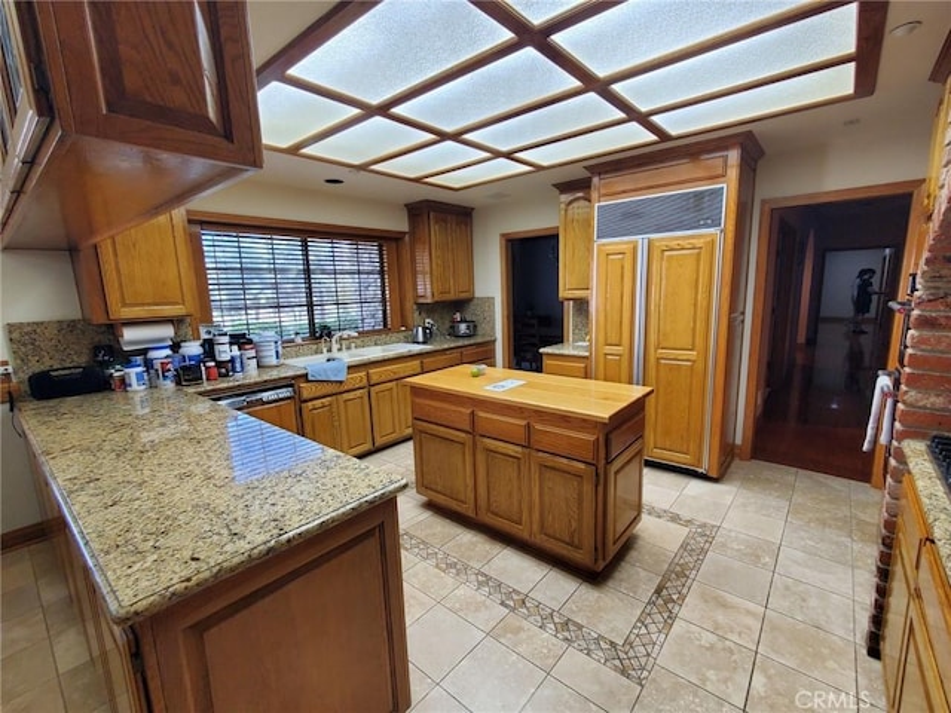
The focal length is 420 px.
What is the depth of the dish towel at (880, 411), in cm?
177.4
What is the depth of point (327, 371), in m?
3.305
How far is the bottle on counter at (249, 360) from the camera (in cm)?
318.2
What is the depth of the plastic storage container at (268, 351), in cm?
338.3
